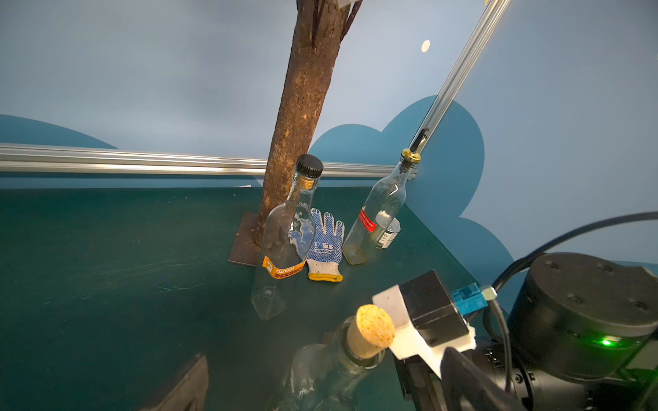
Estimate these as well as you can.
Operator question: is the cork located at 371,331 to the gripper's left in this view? No.
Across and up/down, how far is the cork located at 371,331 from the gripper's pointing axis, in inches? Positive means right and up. 1, -1
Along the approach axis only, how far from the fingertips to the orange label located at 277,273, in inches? 7
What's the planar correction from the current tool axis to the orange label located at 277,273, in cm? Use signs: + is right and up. -6, -11
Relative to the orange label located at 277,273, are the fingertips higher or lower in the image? Lower.
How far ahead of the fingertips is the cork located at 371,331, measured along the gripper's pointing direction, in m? 0.03
